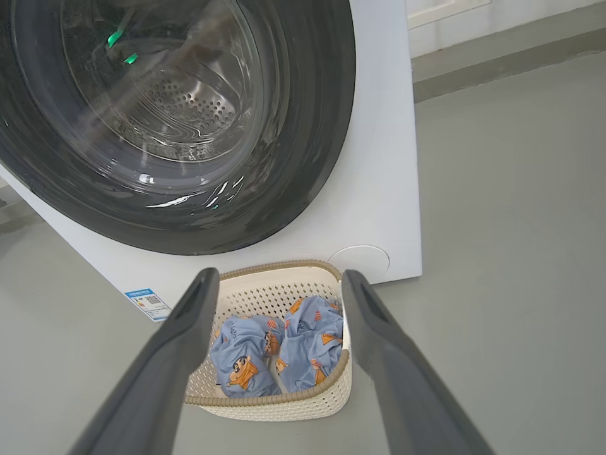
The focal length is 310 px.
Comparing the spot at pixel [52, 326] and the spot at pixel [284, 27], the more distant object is the spot at pixel [52, 326].
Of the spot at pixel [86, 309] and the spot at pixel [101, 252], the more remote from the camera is the spot at pixel [86, 309].
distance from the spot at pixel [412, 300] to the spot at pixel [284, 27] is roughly 18.1 in
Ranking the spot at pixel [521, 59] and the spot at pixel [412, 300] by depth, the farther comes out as the spot at pixel [521, 59].
